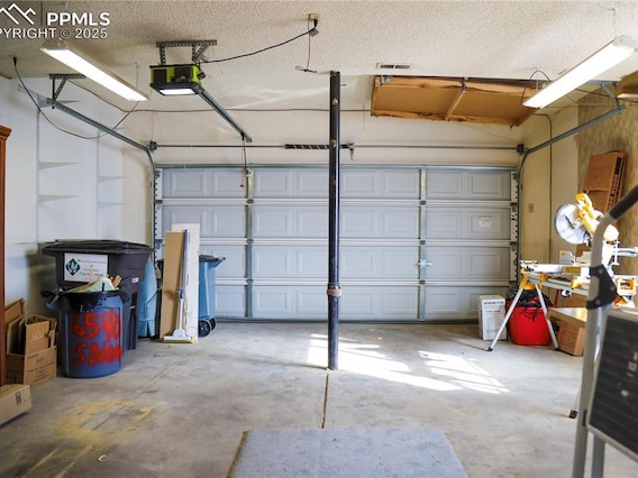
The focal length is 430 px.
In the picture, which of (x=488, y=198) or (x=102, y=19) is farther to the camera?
(x=488, y=198)

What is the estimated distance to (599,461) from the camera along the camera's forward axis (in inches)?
52.3

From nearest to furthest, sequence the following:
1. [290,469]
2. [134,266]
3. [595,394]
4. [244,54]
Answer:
[595,394]
[290,469]
[244,54]
[134,266]

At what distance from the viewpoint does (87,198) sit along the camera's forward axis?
18.4ft

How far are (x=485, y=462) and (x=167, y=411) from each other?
7.26 feet

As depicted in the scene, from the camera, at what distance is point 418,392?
11.7 ft

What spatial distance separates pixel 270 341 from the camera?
529 cm

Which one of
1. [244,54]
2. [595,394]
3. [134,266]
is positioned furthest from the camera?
[134,266]

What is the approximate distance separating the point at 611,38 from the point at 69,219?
574 centimetres

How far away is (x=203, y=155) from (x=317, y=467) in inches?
203

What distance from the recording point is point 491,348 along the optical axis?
4.83 meters

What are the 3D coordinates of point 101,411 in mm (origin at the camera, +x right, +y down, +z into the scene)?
(-1597, 1268, 3215)

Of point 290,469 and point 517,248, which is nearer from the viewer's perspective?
point 290,469

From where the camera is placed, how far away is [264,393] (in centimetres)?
355

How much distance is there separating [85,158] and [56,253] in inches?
71.0

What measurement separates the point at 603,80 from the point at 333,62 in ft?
8.76

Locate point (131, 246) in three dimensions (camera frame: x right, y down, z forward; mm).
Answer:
(-1977, 77, 4619)

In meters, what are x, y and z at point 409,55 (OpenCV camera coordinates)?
(0.78, -1.58, 3.70)

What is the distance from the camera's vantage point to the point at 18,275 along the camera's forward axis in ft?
14.4

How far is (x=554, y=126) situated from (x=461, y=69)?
2.87 m

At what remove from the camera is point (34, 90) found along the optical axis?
15.2 ft

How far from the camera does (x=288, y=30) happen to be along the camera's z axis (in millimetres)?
3323

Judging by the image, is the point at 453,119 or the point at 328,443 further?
the point at 453,119
